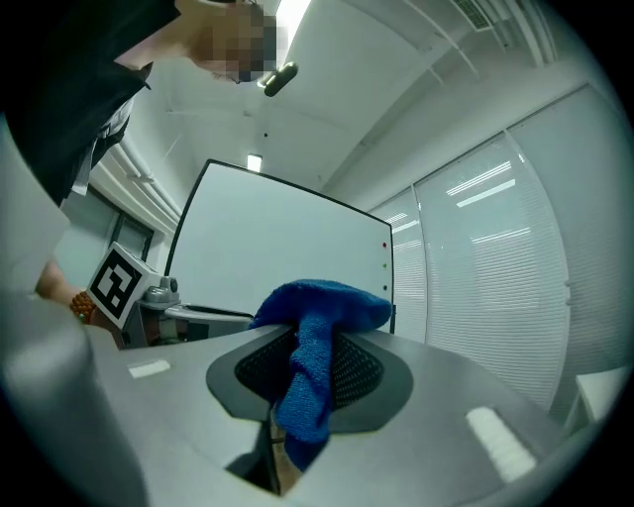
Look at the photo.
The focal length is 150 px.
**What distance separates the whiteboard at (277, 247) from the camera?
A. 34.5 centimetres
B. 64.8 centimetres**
B.

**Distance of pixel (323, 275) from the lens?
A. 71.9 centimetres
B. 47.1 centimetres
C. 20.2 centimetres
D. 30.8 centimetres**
A.

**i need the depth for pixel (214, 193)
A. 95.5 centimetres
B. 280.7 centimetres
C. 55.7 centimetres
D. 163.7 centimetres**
C.

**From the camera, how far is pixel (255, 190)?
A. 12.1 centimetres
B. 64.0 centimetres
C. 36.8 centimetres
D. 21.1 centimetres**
B.

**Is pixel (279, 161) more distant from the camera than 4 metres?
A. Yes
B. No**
B.

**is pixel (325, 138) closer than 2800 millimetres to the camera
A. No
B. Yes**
B.

